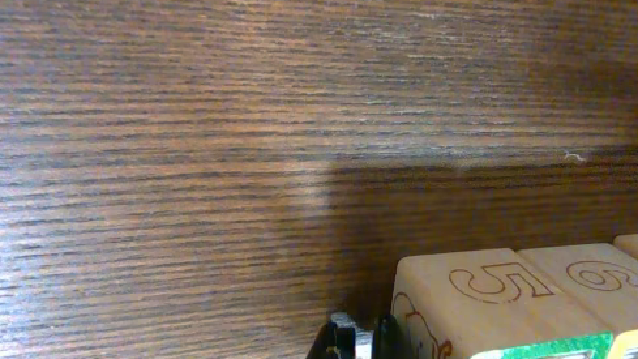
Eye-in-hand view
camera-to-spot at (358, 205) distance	88 millimetres
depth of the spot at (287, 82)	77 millimetres
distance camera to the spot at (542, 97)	88 millimetres
